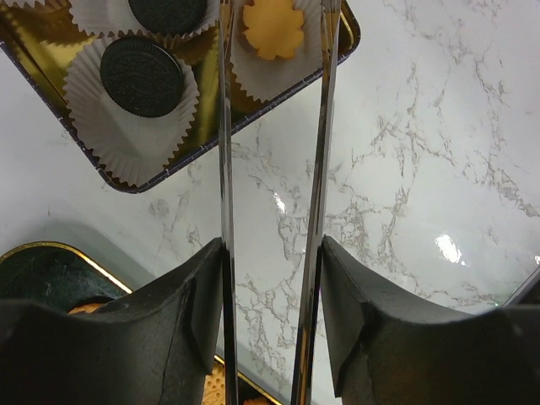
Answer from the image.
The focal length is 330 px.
Q: Tool tip moves 18 centimeters along its heading. Still short of the orange star cookie seen at x=272, y=28 afterwards?
A: No.
Q: Are you pointing at the orange star cookie seen at x=272, y=28 closely enough that the miss is under 2.6 centimeters?
A: No.
